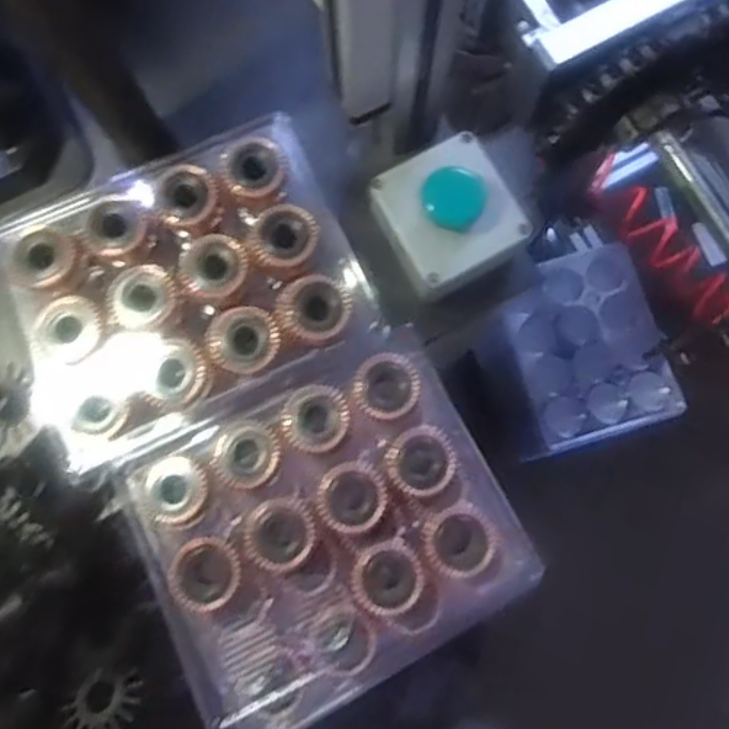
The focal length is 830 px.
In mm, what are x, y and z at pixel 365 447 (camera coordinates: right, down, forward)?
(2, 44, 488)

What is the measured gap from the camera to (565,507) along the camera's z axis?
152.5 centimetres

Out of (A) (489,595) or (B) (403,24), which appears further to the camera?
(A) (489,595)

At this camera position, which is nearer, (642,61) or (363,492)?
(363,492)

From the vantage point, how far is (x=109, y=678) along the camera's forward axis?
536 millimetres

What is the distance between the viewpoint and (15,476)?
0.534m

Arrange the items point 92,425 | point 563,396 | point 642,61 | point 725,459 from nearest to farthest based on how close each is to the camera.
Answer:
point 92,425 → point 642,61 → point 563,396 → point 725,459

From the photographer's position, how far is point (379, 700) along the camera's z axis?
3.444 ft

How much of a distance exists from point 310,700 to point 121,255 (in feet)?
0.899

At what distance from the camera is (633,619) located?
146.2 cm

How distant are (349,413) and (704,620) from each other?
3.722ft

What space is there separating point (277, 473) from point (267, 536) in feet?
0.112

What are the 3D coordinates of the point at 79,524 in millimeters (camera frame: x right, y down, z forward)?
(-172, 92, 532)

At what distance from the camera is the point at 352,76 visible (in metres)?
0.440

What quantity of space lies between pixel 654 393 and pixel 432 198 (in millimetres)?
483

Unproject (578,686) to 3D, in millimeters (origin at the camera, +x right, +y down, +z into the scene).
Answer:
(370, 533, 1500)

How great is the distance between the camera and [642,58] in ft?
1.734

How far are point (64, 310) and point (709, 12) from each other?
455 millimetres

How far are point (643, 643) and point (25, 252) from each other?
4.225 ft

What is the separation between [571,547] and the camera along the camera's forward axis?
1.523 metres

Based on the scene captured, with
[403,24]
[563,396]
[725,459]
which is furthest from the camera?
[725,459]

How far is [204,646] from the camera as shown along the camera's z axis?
48.8 cm
